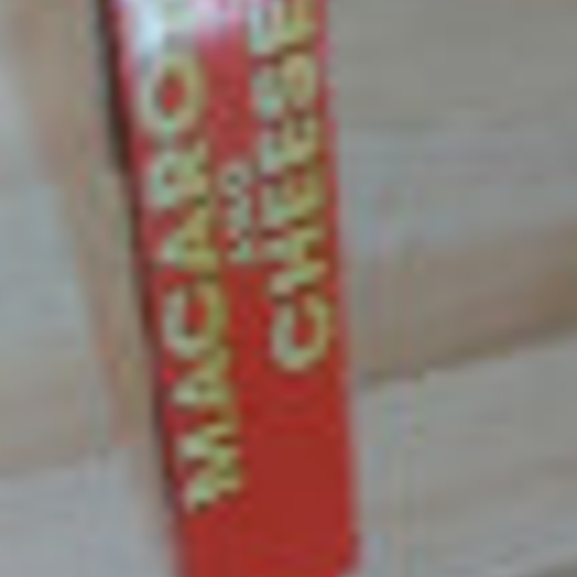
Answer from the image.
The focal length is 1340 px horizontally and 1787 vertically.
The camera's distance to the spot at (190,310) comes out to 22.8 cm.
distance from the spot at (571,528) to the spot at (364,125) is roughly 16.0 cm
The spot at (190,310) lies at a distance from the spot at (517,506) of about 30.1 cm.
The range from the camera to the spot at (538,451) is 50.1 cm.
